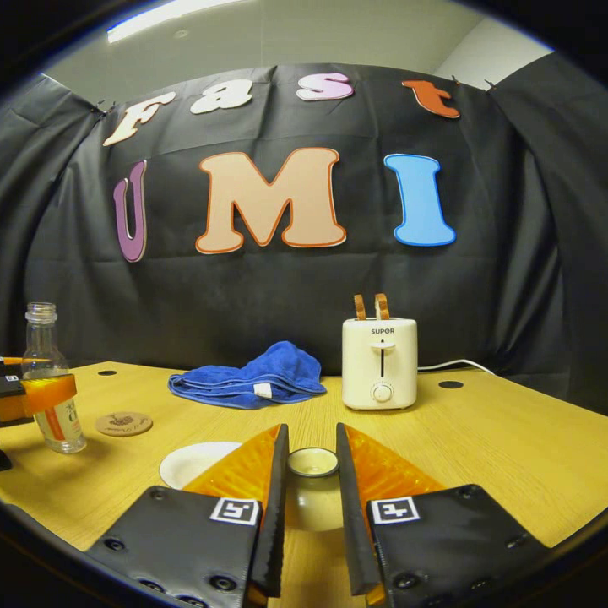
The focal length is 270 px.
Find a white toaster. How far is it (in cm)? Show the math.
Position in the image: (377, 339)
Opposite edges: (342, 363), (416, 363)
Size in the image = 416 - 342 = 74 px
Physical size ≈ 13.0 cm
Distance from the camera = focal length × physical size / size in the image = 270 × 13.0 / 74 = 47.4 cm
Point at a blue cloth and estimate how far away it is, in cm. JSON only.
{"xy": [215, 385], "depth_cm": 53.0}
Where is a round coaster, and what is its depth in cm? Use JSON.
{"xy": [125, 423], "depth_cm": 30.1}
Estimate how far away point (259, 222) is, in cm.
64.9
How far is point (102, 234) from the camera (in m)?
0.590
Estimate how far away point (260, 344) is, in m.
0.710
